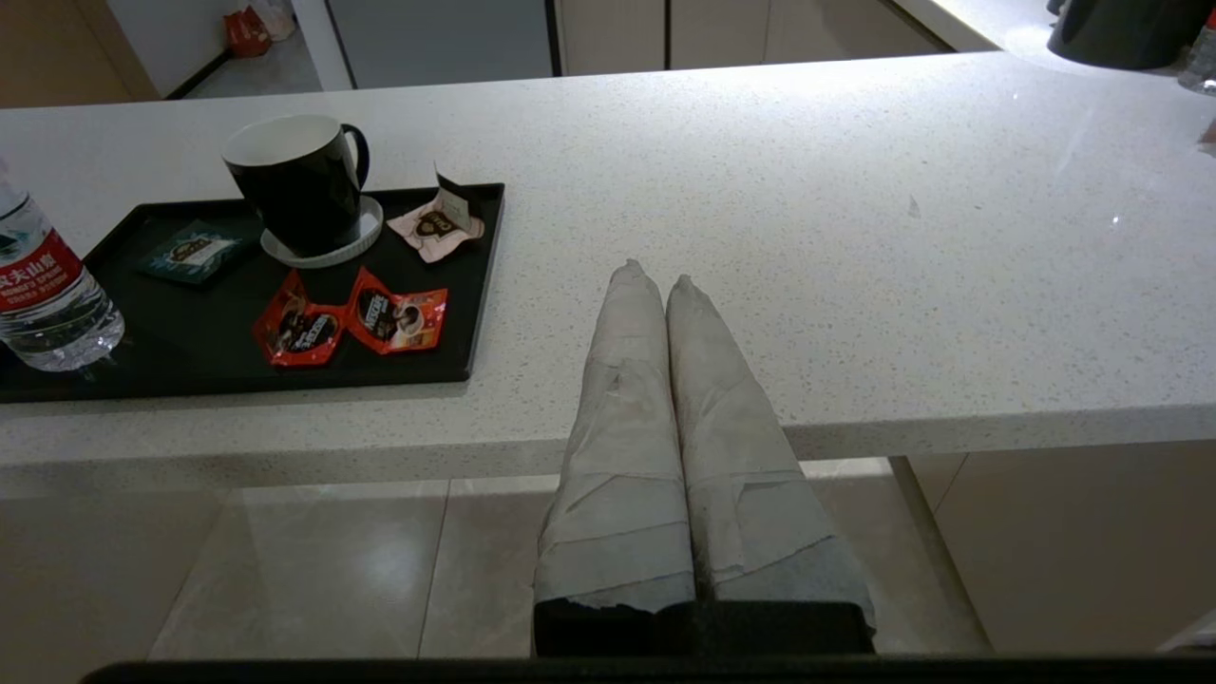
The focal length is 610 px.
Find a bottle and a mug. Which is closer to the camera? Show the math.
Bottle: pixel (61, 319), depth ≈ 40.0 cm
Mug: pixel (297, 177), depth ≈ 45.2 cm
Compare the depths: 40.0 < 45.2
Answer: bottle
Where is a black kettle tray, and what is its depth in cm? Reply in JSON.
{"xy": [187, 352], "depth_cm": 42.0}
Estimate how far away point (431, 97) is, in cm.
70.3
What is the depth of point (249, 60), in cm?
297.9
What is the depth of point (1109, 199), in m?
0.511
